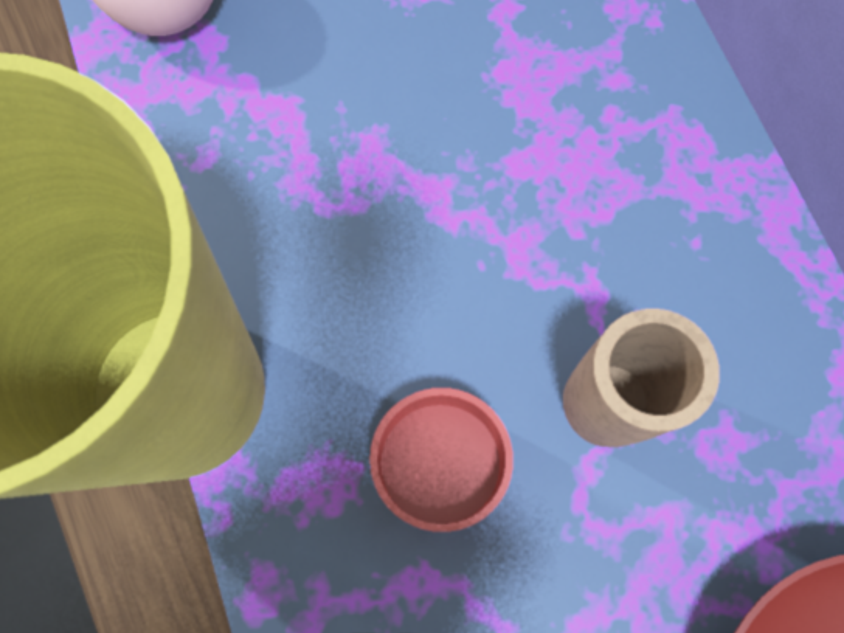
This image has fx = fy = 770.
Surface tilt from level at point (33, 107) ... 84 degrees
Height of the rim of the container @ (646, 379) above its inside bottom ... 5 cm
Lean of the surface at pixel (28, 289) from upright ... 6 degrees
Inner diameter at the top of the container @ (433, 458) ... 3 cm
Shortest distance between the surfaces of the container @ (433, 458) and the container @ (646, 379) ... 2 cm
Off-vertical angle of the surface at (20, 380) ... 6 degrees
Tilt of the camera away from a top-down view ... 16 degrees
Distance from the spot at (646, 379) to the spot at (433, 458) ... 7 cm
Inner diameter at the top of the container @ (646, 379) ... 2 cm
